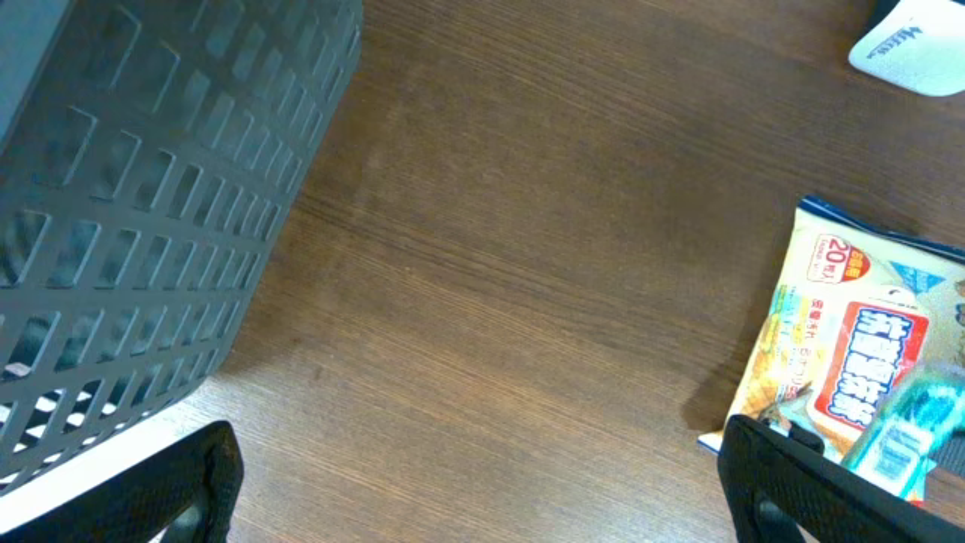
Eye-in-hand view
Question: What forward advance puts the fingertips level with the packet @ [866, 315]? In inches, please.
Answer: 9.4 inches

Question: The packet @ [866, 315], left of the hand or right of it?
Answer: right

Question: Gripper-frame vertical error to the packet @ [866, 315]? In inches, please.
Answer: down by 4.5 inches

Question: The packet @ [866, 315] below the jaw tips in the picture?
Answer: no

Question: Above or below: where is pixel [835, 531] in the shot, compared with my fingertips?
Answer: below

